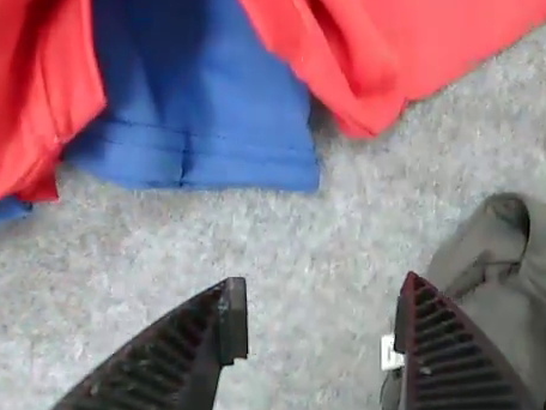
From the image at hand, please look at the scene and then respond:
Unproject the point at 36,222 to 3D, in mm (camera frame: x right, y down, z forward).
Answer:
(-96, 7, 222)

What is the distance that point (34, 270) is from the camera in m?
0.227

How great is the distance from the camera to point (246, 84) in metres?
0.197

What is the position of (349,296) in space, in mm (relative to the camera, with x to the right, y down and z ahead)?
(33, 39, 234)

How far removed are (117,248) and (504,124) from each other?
164 mm

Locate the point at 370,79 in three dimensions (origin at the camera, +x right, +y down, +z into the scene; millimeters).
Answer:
(33, -42, 185)

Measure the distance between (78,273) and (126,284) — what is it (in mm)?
20

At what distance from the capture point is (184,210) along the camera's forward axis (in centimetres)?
22.2

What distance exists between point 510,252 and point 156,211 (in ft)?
0.462

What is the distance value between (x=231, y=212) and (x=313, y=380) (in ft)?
0.281

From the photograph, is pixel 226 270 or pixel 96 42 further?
pixel 226 270

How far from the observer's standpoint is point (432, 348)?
99 millimetres

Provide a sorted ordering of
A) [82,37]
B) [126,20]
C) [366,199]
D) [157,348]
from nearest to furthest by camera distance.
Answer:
[157,348], [82,37], [126,20], [366,199]

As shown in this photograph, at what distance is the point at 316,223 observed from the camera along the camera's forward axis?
225mm

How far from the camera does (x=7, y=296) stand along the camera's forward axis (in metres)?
0.230

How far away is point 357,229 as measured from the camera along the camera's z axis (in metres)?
0.226

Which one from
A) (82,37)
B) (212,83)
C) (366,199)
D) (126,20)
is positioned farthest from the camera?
(366,199)

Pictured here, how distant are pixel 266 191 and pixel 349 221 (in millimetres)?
37

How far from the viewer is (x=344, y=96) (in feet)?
0.582

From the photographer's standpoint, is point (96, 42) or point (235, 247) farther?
point (235, 247)

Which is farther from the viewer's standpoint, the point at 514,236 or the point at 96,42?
the point at 514,236

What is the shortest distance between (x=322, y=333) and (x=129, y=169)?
11.4 cm

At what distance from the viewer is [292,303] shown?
23.4 cm
